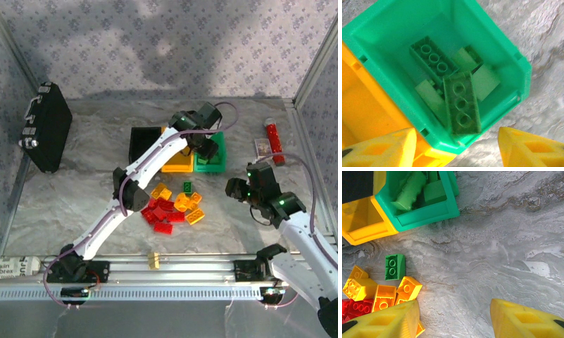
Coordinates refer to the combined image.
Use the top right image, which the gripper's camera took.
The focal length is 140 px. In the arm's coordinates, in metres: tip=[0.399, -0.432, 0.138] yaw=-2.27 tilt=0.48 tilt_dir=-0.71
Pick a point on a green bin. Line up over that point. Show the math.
Green bin: pixel (394, 24)
Where the gripper would land: (456, 118)
Gap right in the image: about -0.068 m
Gap up in the image: about 0.102 m
Image right, in the arm's axes = (cos(yaw), sin(yaw)) = (cos(-2.27), sin(-2.27)) = (-0.644, -0.765)
Image up, in the arm's axes = (-sin(yaw), cos(yaw)) = (0.765, -0.644)
Move = gap right * image right + gap up * image up = -0.068 * (-0.644, -0.765) + 0.102 * (0.765, -0.644) = (0.122, -0.014) m
New position = tip + move = (0.399, -0.432) + (0.122, -0.014) = (0.521, -0.446) m
Distance to move = sqrt(0.122^2 + (-0.014)^2) = 0.123 m
Lined up before the move (within 0.02 m)? 0.123 >= 0.02, so no
